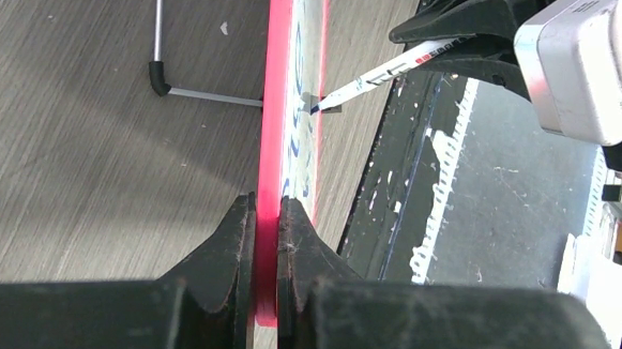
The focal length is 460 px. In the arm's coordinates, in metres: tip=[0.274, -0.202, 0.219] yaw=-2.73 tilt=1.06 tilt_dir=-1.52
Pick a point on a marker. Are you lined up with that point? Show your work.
Marker: at (429, 49)
Spot straight below the gripper: (110, 196)
Gap right in the image ~ 0.131 m
Gap up in the image ~ 0.083 m
Image right, in the arm's axes = (cos(yaw), sin(yaw)) = (cos(-2.73), sin(-2.73)) = (-0.916, -0.400)
Image up, in the arm's axes = (-sin(yaw), cos(yaw)) = (0.400, -0.916)
Move = gap right * image right + gap up * image up = 0.131 * (-0.916, -0.400) + 0.083 * (0.400, -0.916) = (-0.087, -0.128) m
New position = tip + move = (0.274, -0.202) + (-0.087, -0.128) = (0.187, -0.330) m
Length of the move = sqrt((-0.087)**2 + (-0.128)**2) = 0.155 m
Lined up (within 0.02 m)? 0.155 >= 0.02, so no
